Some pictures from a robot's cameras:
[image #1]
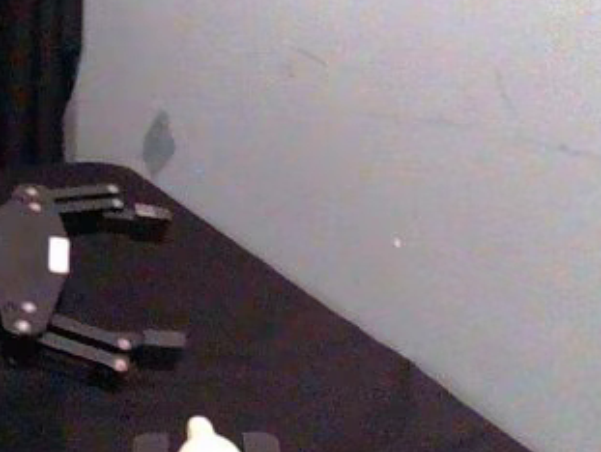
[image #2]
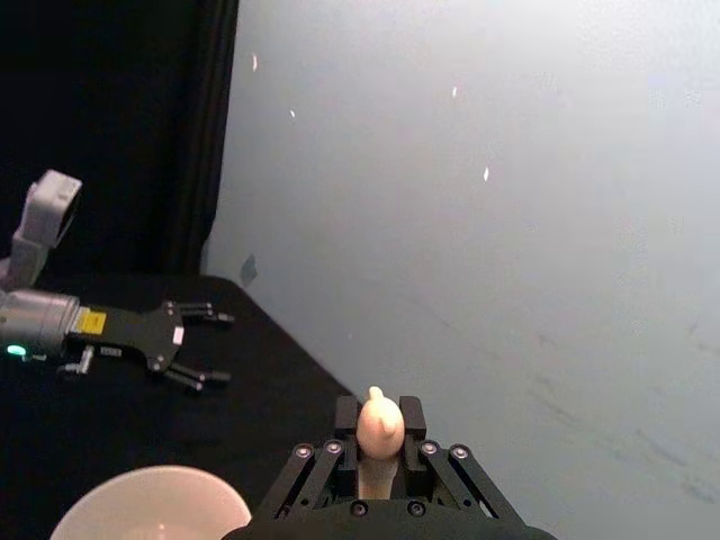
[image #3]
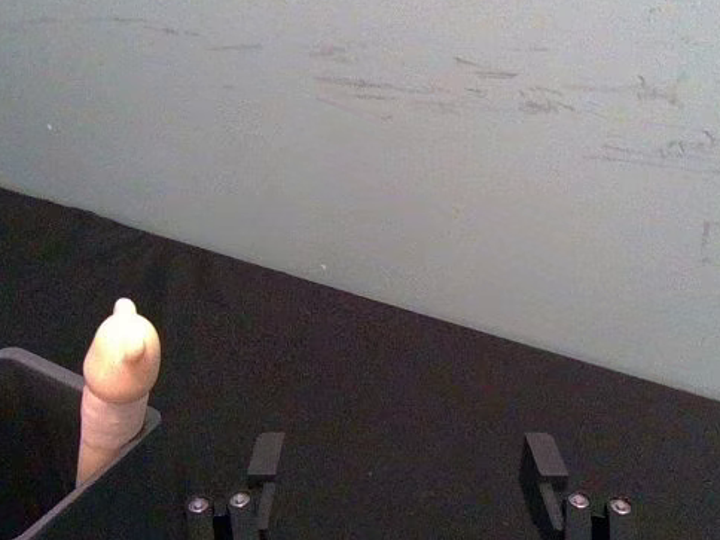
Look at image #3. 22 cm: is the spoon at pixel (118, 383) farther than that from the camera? No.
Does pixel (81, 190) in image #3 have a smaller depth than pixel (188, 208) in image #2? Yes.
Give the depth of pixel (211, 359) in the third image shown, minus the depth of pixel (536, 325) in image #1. -10.0 cm.
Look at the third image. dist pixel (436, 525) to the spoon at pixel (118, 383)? 21.3 cm.
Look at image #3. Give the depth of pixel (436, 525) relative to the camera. 29.6 cm.
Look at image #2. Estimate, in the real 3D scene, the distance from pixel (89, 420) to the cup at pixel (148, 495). 19.2 cm.
